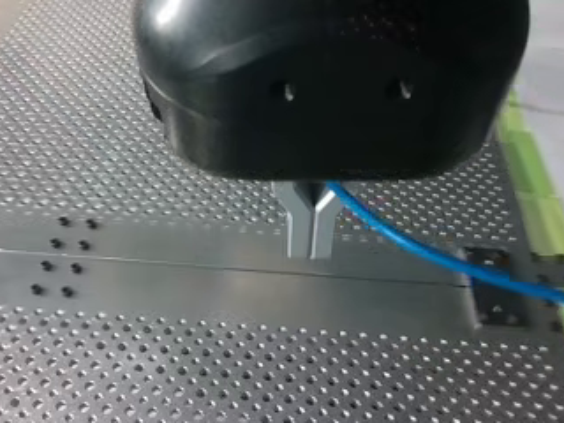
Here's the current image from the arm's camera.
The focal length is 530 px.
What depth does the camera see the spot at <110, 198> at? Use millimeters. 621 millimeters
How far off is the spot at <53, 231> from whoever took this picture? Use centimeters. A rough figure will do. 58 centimeters
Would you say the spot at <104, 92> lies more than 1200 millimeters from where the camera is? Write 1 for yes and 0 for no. 0
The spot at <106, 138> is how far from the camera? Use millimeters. 687 millimeters
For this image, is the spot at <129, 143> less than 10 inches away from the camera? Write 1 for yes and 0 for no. 0
